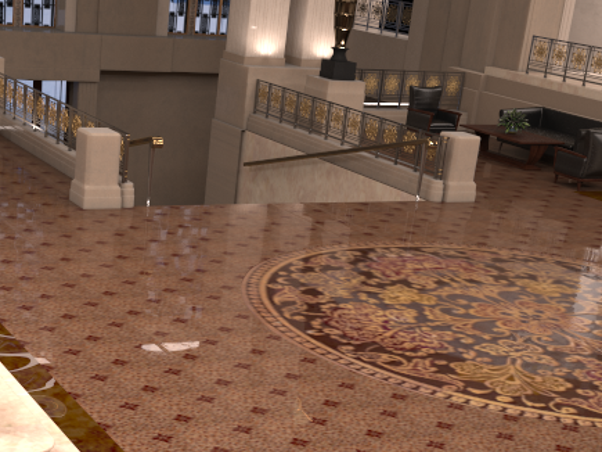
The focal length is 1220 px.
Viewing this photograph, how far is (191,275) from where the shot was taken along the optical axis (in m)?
11.2

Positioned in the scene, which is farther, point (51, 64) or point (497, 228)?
point (51, 64)

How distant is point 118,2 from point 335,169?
9873 millimetres

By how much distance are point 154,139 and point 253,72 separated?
6445mm

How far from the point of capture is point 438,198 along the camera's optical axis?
15757 millimetres

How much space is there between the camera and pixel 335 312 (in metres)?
10.6

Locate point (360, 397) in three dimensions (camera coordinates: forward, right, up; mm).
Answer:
(8594, 423, -1201)

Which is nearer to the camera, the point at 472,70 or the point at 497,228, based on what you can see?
the point at 497,228

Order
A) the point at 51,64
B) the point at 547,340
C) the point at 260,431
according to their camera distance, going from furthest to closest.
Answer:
the point at 51,64
the point at 547,340
the point at 260,431

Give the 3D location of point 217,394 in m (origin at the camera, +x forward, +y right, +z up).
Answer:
(8.32, -0.57, -1.15)

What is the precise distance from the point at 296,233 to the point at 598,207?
202 inches

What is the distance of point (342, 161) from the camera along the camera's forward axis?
17469mm

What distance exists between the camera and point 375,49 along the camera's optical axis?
25.6m

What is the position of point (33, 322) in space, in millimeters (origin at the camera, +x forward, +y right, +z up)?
(9370, -2076, -734)

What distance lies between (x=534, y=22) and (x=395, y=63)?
389cm

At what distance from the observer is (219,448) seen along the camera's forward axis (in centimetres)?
741

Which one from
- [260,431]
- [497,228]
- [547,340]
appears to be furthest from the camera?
[497,228]

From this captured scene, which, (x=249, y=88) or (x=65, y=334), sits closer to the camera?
(x=65, y=334)

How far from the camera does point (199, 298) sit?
34.4ft

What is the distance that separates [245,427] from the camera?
25.6ft

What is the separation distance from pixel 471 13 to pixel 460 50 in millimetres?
737

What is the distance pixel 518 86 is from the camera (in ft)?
70.3

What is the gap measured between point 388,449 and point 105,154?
6.57m
